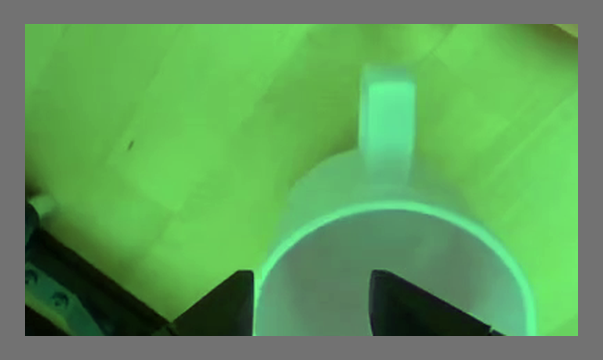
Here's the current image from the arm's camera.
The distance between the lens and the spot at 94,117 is nine inches.
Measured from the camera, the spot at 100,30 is eight inches away.
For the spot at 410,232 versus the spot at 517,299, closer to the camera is the spot at 517,299.
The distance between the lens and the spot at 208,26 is eight inches.
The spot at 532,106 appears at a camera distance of nine inches.
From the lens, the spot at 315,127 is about nine inches away.
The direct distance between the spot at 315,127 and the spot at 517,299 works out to five inches.
